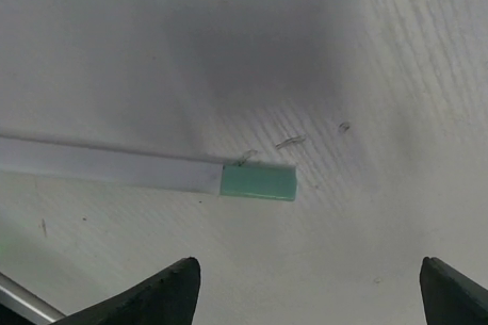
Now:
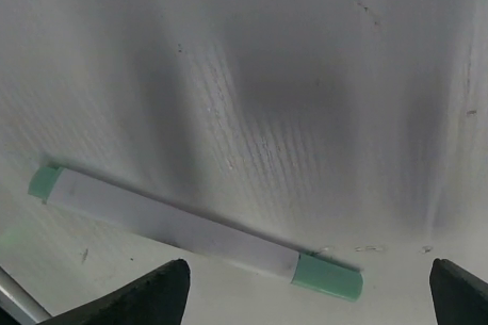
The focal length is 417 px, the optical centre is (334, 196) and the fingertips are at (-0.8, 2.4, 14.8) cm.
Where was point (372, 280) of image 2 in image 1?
[303, 175]
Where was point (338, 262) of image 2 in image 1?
[268, 166]
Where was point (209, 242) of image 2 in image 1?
[133, 175]
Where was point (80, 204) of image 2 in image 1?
[1, 160]
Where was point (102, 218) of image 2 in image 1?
[28, 171]
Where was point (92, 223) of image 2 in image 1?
[30, 186]
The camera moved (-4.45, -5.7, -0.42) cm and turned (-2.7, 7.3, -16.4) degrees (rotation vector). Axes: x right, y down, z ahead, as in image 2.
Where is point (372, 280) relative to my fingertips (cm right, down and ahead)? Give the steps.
In image 1: (303, 175)
Lens distortion: small
With the camera's turn undone = (303, 175) rotated by (2.7, -7.3, 16.4) degrees = (260, 139)
Parallax in y = 139 - 280 = -141 px
Pixels from centre = 139 - 196 = -57 px
Depth = (focal length * move down - pixels from centre * move ahead) / parallax = (417 * (-5.7) - (-57) * (-0.42)) / (-141) = (-2376.9 - 23.94) / (-141) = -2400.84 / (-141) = 17.0 cm
Right of the camera = (x - centre x) * depth / focal length = (372 - 334) * 17.0 / 417 = 1.5 cm
Down from the camera = (y - centre y) * depth / focal length = (280 - 196) * 17.0 / 417 = 3.4 cm
Offset = (right, down, depth) - fingertips = (1.5, 3.4, 17.0) - (-0.8, 2.4, 14.8) = (2.3, 1.0, 2.2) cm
Between the fingers? no
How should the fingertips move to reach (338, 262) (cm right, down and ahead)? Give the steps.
In image 1: (268, 166)
Lens distortion: small
With the camera's turn undone = (268, 166) rotated by (2.7, -7.3, 16.4) degrees = (227, 120)
Parallax in y = 120 - 262 = -142 px
Pixels from centre = 120 - 196 = -76 px
Depth = (focal length * move down - pixels from centre * move ahead) / parallax = (417 * (-5.7) - (-76) * (-0.42)) / (-142) = (-2376.9 - 31.92) / (-142) = -2408.82 / (-142) = 17.0 cm
Right of the camera = (x - centre x) * depth / focal length = (338 - 334) * 17.0 / 417 = 0.2 cm
Down from the camera = (y - centre y) * depth / focal length = (262 - 196) * 17.0 / 417 = 2.7 cm
Offset = (right, down, depth) - fingertips = (0.2, 2.7, 17.0) - (-0.8, 2.4, 14.8) = (1.0, 0.3, 2.2) cm
Between the fingers? maybe
